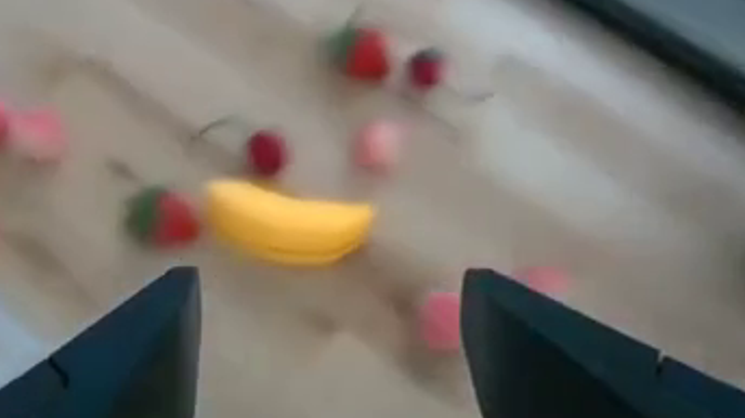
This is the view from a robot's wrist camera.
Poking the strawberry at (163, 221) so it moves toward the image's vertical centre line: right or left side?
left
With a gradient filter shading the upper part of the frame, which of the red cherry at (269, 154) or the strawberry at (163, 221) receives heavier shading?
the red cherry
